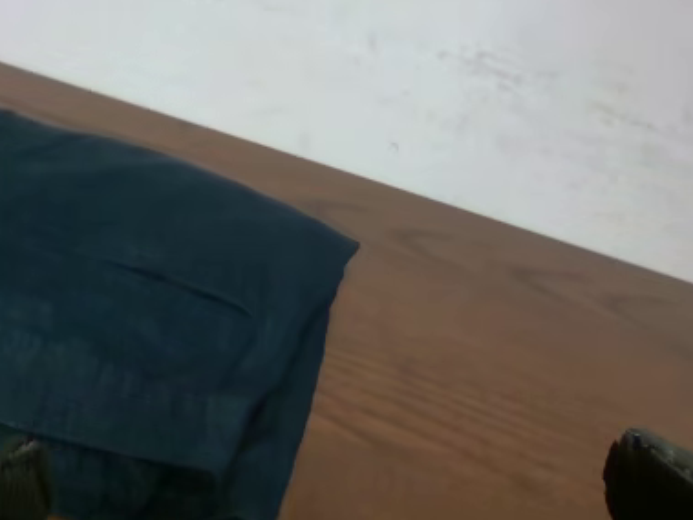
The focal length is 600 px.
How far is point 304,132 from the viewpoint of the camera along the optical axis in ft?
1.939

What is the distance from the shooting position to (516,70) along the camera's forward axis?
0.544 m

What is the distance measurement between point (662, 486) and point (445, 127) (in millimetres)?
522

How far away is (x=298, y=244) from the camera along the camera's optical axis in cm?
37.9

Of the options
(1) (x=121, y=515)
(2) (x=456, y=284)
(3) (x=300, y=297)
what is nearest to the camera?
(1) (x=121, y=515)

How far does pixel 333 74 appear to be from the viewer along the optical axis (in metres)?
0.559

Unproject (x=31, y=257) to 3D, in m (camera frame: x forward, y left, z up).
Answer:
(0.287, 0.155, 0.001)

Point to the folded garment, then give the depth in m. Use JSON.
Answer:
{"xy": [53, 326], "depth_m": 0.266}

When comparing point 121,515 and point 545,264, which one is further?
point 545,264

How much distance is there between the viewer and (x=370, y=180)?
0.610 metres

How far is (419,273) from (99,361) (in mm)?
282

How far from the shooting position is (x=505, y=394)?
393mm

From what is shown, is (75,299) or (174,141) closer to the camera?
(75,299)

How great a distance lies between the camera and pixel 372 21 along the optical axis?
532mm

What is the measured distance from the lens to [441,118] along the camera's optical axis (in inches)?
22.54

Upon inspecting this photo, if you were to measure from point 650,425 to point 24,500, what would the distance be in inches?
16.62

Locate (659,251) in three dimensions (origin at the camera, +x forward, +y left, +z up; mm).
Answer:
(625, -325, 9)

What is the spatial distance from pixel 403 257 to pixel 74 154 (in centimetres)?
26.4
